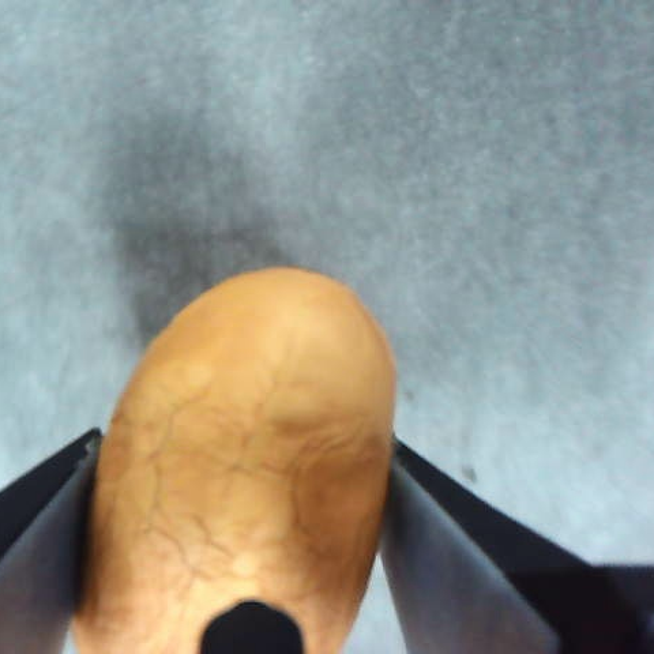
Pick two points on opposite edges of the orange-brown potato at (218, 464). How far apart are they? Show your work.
True size ~ 4.9 cm
Edge pixels: (102, 447), (384, 490)
Apparent size = sqrt((384 - 102)**2 + (490 - 447)**2) = 285 px
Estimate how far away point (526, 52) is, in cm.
13.4
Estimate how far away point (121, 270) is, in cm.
15.2
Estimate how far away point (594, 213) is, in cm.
13.9
